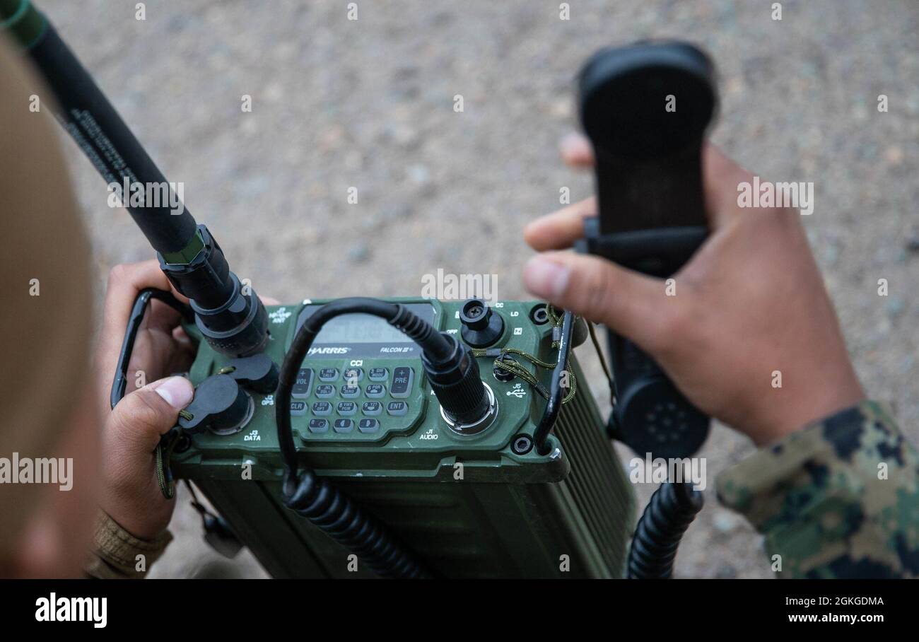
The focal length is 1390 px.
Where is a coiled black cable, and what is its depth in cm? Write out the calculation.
Location: (322, 491)
Endpoints: (349, 548), (352, 297)
Size in the image = sqrt((352 - 349)**2 + (548 - 297)**2) = 251 px
True size ~ 12.2 cm
Distance = focal length * true size / size in the image = 1390 * 12.2 / 251 = 67.6 cm
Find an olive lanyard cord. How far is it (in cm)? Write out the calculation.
Location: (542, 364)
Endpoints: (472, 355), (605, 358)
Size in the image = sqrt((605 - 472)**2 + (358 - 355)**2) = 133 px
True size ~ 6.4 cm
Distance = focal length * true size / size in the image = 1390 * 6.4 / 133 = 66.9 cm
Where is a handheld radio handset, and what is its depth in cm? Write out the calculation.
Location: (647, 211)
Endpoints: (647, 42), (654, 454)
Size in the image = sqrt((654 - 647)**2 + (454 - 42)**2) = 412 px
True size ~ 16.7 cm
Distance = focal length * true size / size in the image = 1390 * 16.7 / 412 = 56.3 cm
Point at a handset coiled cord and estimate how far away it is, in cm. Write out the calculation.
Location: (662, 529)
Endpoints: (639, 578), (686, 482)
Size in the image = sqrt((686 - 639)**2 + (578 - 482)**2) = 107 px
True size ~ 5.6 cm
Distance = focal length * true size / size in the image = 1390 * 5.6 / 107 = 72.7 cm
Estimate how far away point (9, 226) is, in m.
0.453
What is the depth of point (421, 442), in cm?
66.3
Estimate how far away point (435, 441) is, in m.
0.662
